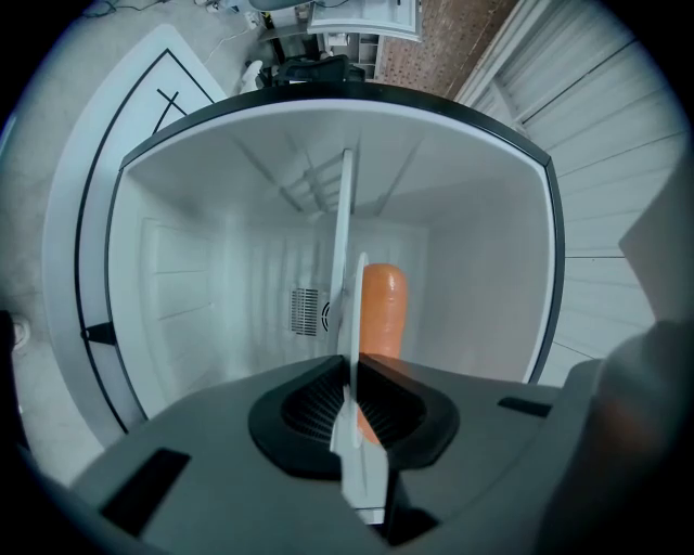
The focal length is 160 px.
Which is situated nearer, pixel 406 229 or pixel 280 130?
pixel 280 130

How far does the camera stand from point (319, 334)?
27.0 centimetres

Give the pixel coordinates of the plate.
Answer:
(356, 314)

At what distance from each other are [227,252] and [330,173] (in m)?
0.243

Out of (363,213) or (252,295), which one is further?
(252,295)

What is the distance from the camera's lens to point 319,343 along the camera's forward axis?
272mm

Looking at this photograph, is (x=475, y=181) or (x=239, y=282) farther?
(x=239, y=282)

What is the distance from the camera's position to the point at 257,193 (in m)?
0.168

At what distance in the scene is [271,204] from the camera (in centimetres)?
20.2

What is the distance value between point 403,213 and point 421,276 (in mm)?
111

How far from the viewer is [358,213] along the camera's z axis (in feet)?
0.744

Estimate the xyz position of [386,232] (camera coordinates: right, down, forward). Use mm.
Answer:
(61, -71, 255)

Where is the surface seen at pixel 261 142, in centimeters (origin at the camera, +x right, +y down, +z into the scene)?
(-6.1, -9.5, 8.8)

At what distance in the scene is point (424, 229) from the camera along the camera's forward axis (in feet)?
0.815

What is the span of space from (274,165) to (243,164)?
0.094 feet

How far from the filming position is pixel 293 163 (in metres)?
0.116

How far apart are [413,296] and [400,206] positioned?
0.148 m

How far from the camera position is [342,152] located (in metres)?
0.103

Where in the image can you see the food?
(383, 309)
